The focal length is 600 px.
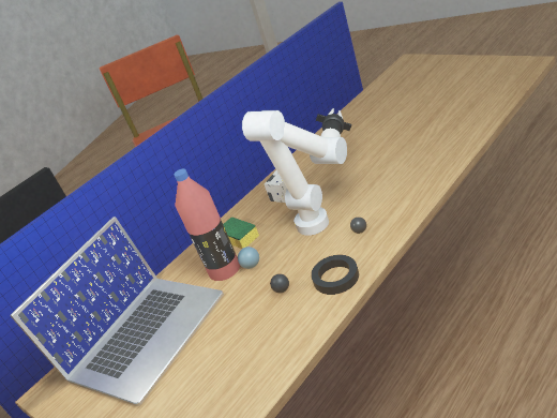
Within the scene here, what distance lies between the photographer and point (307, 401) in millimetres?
2011

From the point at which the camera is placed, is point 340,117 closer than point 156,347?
No

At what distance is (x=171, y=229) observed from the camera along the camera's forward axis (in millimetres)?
1978

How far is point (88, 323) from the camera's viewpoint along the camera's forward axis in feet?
4.74

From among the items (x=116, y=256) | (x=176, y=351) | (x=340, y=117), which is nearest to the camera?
(x=176, y=351)

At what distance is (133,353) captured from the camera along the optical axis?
4.598 ft

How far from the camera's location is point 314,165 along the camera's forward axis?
1873mm

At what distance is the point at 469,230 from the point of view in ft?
8.05

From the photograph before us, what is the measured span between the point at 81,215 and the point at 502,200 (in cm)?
173.4

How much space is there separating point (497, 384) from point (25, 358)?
1404mm

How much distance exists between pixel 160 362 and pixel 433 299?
47.36 inches

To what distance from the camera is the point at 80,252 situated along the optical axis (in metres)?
1.44

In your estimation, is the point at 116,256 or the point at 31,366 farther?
the point at 31,366

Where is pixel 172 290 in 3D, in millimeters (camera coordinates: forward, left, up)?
(1549, 273, -212)

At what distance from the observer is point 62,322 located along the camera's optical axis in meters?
1.39

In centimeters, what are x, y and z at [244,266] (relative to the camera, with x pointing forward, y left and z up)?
(152.3, 8.6, -14.6)

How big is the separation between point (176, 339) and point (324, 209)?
20.28 inches
